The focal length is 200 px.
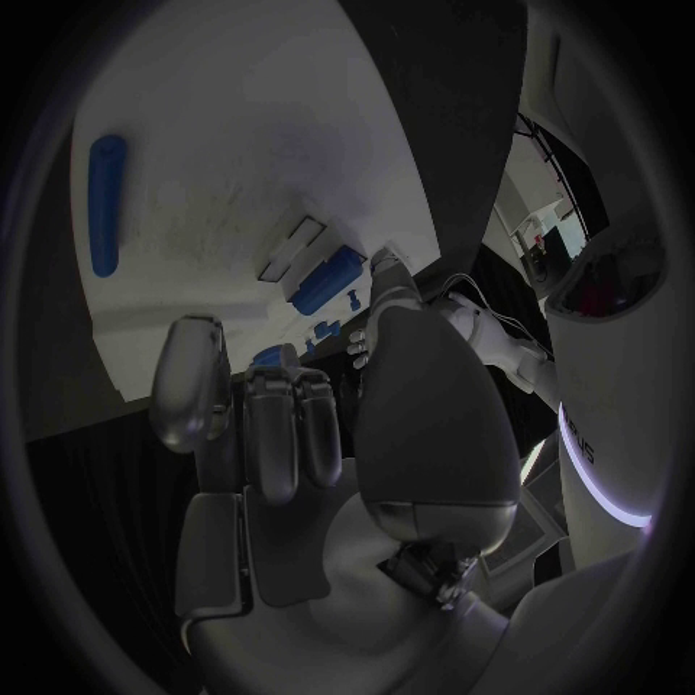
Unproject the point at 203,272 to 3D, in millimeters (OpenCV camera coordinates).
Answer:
(-94, -40, 108)

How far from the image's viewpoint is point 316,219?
0.11m

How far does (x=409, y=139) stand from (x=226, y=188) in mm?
108

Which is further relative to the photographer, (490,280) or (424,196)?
(490,280)

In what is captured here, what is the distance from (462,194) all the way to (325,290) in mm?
175

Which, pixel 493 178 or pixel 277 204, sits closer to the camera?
pixel 277 204

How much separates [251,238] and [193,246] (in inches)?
1.44

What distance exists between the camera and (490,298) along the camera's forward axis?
3.440ft

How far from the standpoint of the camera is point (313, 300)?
0.509 feet

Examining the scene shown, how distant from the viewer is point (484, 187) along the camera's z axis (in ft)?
0.54

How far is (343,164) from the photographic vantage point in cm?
9.2

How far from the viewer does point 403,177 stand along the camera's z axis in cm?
11.8

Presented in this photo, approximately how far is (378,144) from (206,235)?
107 mm

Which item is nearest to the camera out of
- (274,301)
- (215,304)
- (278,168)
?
(278,168)

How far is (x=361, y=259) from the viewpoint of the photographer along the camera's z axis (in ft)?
0.51

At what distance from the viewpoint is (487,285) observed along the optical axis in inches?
41.74

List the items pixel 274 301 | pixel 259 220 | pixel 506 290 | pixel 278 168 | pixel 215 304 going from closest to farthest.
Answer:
pixel 278 168 < pixel 259 220 < pixel 215 304 < pixel 274 301 < pixel 506 290

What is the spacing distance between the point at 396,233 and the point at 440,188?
58 mm

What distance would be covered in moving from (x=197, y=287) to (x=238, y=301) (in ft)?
0.15

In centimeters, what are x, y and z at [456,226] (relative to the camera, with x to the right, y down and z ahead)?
(16.1, -13.7, 22.7)

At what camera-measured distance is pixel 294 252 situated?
4.89 inches

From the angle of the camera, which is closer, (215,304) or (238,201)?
(238,201)

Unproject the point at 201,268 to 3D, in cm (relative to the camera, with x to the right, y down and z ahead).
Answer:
(-9.3, -4.1, 10.4)
